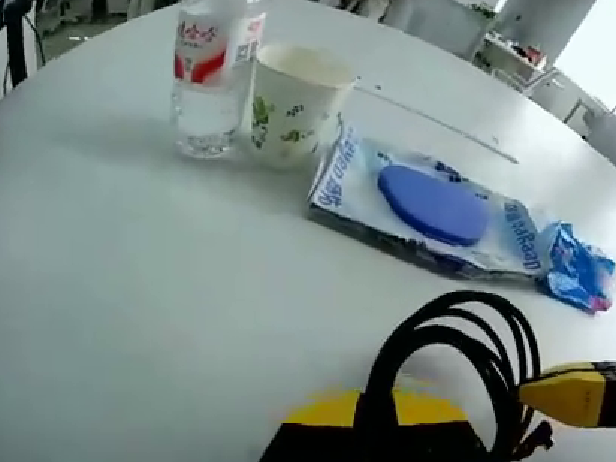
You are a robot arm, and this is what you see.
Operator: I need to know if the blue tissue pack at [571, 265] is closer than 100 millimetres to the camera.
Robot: no
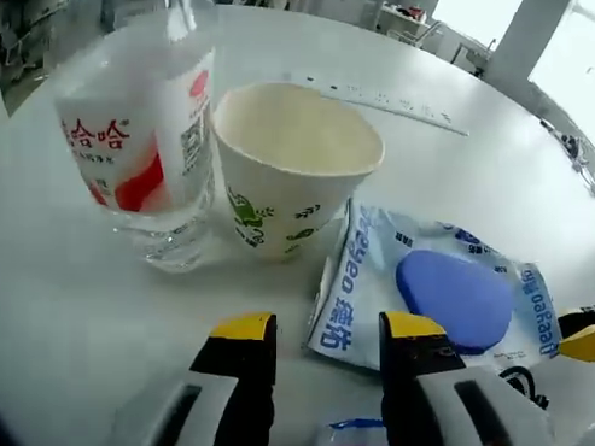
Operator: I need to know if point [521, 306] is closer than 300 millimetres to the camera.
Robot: yes
